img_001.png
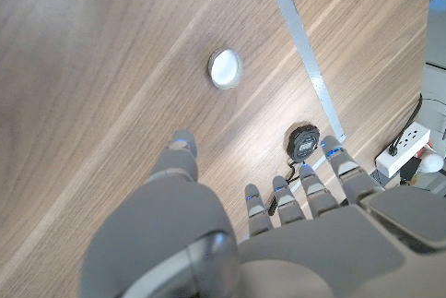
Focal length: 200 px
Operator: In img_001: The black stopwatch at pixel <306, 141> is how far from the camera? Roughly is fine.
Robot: 36cm.
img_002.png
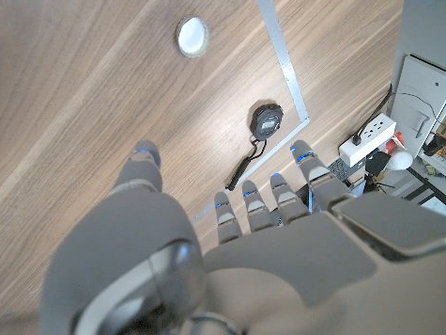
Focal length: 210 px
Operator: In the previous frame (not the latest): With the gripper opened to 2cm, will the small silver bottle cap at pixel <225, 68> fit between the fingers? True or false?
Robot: False.
